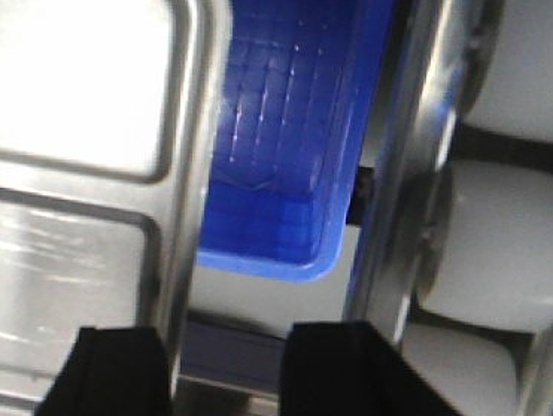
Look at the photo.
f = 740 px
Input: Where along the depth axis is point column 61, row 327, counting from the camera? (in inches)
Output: roughly 5.2 inches
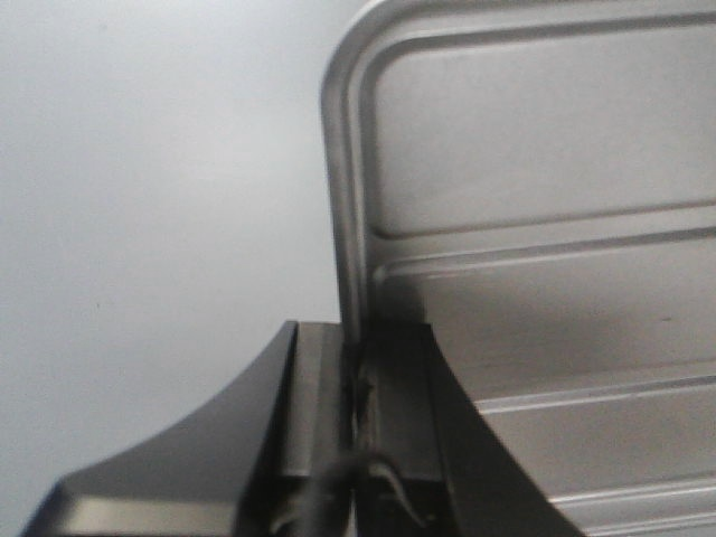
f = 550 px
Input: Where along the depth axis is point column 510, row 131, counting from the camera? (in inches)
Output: roughly 4.2 inches
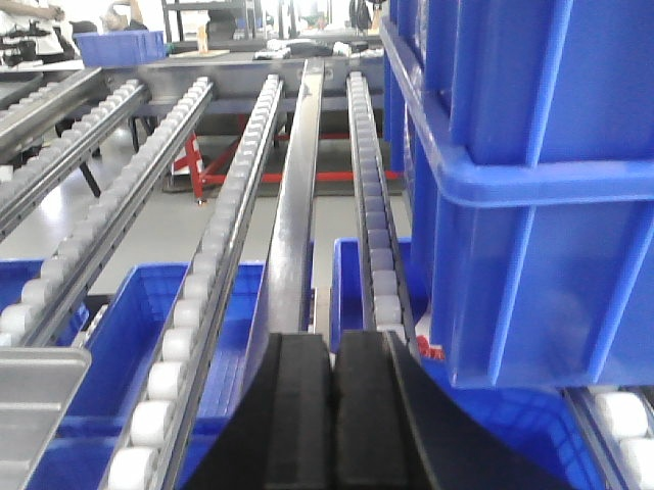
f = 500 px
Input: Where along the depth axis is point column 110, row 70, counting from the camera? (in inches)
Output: roughly 39.3 inches
